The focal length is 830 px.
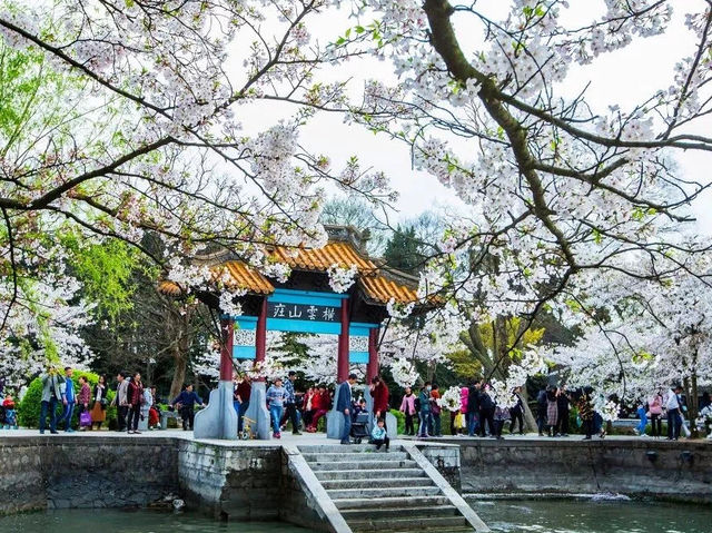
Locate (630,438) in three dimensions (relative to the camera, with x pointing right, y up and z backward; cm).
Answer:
(699, -439, -2117)

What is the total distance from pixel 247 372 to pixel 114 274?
28.0 ft

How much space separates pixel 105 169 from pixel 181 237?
3.11 ft

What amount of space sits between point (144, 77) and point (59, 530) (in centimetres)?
926

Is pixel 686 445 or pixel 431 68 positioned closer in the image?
pixel 431 68

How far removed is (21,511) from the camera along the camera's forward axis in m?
15.4

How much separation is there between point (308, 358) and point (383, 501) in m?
21.8

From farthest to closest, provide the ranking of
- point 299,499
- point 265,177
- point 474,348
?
point 474,348 → point 299,499 → point 265,177

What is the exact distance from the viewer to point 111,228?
27.6ft

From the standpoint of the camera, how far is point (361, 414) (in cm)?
1703

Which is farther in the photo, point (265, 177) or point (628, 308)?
point (628, 308)

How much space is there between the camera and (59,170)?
8836 millimetres

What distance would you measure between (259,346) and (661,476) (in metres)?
10.2

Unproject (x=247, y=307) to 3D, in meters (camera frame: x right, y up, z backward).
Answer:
(-2.32, -0.88, -17.73)

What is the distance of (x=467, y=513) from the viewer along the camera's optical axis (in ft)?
45.4

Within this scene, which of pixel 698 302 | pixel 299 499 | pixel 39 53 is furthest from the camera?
pixel 698 302

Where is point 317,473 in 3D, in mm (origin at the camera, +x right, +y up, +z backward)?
(-660, -3557, -14281)

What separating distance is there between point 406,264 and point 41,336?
18.4 meters

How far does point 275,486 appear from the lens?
15086 mm

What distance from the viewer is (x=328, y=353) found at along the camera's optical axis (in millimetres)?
34312

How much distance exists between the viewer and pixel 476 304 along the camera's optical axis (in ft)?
25.8

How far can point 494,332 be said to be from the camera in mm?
24891
